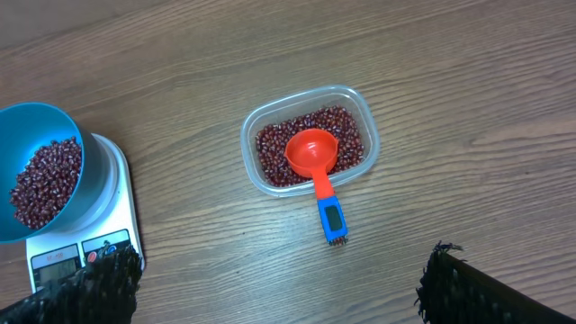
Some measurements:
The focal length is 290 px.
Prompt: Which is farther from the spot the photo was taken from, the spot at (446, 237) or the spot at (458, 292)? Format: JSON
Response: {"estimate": "spot at (446, 237)"}

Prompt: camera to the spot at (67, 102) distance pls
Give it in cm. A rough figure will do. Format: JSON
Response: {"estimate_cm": 48}

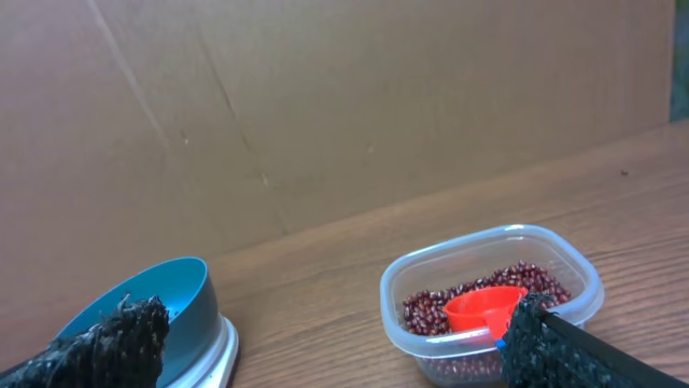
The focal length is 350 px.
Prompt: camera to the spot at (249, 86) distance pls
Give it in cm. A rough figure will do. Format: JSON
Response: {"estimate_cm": 55}

